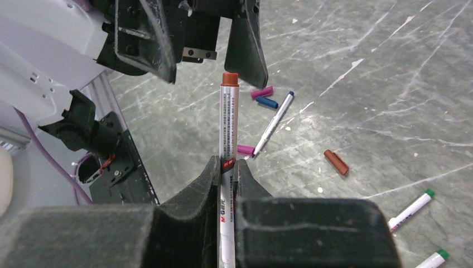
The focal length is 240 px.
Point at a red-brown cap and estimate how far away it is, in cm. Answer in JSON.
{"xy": [230, 76], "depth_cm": 13.6}
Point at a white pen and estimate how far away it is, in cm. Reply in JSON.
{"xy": [284, 105], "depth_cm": 41.6}
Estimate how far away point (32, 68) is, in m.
0.358
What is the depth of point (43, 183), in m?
0.570
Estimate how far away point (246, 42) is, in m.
0.229
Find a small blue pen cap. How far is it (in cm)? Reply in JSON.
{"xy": [266, 101], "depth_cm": 43.3}
